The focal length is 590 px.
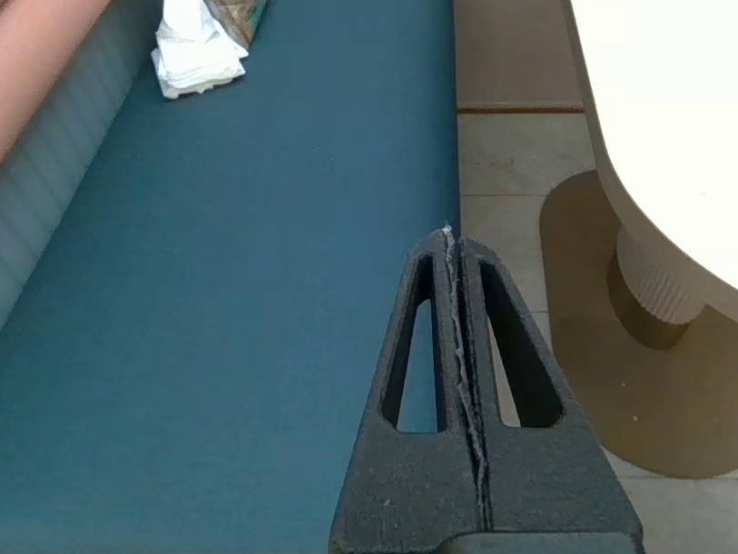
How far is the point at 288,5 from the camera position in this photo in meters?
1.102

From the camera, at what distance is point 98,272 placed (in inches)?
29.34

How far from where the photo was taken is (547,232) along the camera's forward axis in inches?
52.74

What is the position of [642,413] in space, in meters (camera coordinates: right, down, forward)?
(0.498, 0.249, 1.062)

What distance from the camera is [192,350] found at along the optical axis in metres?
0.662

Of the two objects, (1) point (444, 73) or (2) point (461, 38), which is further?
(2) point (461, 38)

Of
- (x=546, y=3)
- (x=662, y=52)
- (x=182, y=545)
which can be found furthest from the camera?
(x=546, y=3)

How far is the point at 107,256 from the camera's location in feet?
2.489

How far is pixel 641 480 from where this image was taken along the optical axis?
39.82 inches

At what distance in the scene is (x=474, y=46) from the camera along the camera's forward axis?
1.512m

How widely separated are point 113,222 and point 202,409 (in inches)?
12.53

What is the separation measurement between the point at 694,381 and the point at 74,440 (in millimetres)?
1025

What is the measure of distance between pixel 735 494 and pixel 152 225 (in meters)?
1.026

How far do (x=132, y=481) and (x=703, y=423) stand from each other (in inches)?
37.36

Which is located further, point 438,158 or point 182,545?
point 438,158

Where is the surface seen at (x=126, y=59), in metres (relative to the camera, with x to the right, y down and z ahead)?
(-0.386, -0.347, 0.962)

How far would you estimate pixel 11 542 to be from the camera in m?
0.574

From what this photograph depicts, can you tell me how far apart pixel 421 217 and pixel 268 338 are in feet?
0.800

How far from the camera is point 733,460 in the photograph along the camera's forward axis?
1.000 metres

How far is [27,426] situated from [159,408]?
0.451 feet

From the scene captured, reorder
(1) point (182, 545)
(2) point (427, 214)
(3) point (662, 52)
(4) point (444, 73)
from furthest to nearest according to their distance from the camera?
1. (4) point (444, 73)
2. (2) point (427, 214)
3. (1) point (182, 545)
4. (3) point (662, 52)

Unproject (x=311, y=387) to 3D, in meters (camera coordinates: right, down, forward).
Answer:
(-0.059, 0.114, 0.620)

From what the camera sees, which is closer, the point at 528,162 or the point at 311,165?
the point at 311,165
